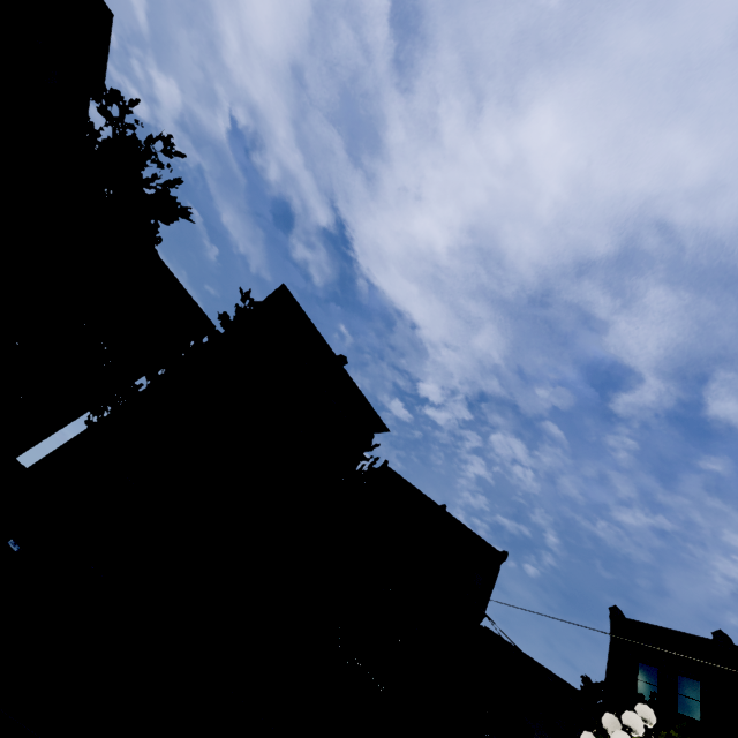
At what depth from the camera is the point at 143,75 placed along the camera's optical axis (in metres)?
77.2

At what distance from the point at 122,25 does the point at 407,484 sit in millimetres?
103948

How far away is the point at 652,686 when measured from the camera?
2036cm

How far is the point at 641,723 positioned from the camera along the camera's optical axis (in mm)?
4926

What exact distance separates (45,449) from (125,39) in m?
82.2

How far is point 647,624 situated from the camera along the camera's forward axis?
72.4ft

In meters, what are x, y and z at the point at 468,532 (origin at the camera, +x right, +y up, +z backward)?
(6.82, -11.15, -25.22)

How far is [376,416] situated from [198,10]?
102240mm

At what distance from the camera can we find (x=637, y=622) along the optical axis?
2247cm

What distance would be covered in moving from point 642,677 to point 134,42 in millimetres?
118432

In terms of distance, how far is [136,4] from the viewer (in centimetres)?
7356

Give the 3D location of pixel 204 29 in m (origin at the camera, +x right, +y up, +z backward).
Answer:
(-35.49, 73.34, -79.69)

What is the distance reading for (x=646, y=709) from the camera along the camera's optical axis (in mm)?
5227

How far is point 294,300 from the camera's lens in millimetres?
22484

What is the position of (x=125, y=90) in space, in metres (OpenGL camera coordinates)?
(-50.36, 57.50, -76.19)

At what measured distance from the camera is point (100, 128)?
40.3ft
